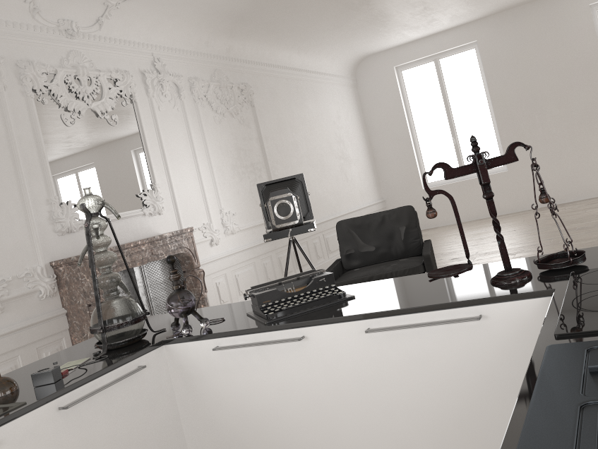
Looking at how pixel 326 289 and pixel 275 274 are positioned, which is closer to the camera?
pixel 326 289

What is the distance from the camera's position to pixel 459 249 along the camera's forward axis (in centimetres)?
907

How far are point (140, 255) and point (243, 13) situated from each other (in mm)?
3851

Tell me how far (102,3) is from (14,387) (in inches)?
208

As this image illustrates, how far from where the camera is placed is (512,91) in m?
11.8

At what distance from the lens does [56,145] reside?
5906 millimetres

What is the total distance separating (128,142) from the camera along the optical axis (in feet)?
22.2

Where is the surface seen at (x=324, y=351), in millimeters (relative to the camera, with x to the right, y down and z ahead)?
(86, 430, 2140)

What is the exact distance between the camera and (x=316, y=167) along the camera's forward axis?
10.8 metres

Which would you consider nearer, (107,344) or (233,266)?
(107,344)

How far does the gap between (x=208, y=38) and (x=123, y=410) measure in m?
6.90

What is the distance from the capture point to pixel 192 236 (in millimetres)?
6696

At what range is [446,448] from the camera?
6.54 feet

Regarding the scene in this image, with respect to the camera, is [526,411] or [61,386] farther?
[61,386]

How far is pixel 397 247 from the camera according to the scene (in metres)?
6.02

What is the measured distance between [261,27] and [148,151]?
121 inches

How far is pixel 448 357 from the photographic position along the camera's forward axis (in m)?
1.95

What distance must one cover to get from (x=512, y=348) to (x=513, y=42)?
11.1 m

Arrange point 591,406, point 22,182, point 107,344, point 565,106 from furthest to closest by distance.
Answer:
point 565,106 > point 22,182 > point 107,344 > point 591,406

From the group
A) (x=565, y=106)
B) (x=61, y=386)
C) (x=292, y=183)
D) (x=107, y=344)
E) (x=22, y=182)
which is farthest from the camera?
(x=565, y=106)

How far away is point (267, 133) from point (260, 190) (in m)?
3.12

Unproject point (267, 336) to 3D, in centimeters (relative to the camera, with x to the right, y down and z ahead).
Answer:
(-11, 39, 223)

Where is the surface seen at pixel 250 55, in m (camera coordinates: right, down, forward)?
(-0.74, -2.57, 9.36)
